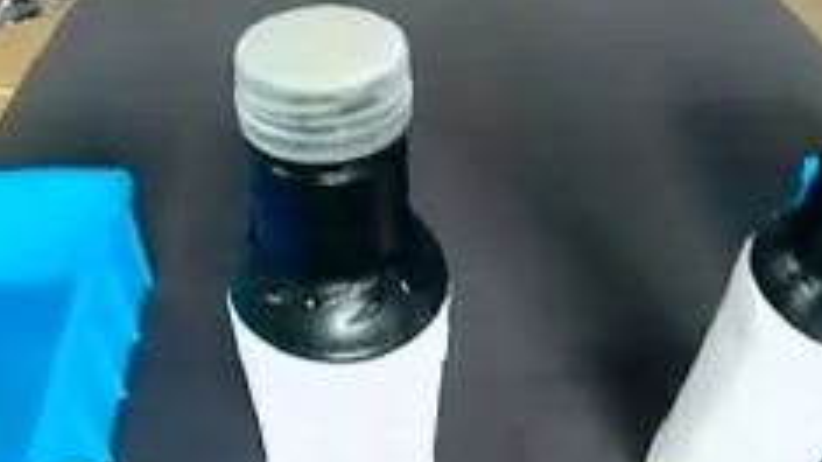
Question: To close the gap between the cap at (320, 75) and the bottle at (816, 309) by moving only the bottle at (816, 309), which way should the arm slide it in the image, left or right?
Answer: left

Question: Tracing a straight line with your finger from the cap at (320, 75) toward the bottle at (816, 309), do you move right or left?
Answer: right

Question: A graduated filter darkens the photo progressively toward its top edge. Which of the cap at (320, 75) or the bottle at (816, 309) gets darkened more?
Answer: the cap

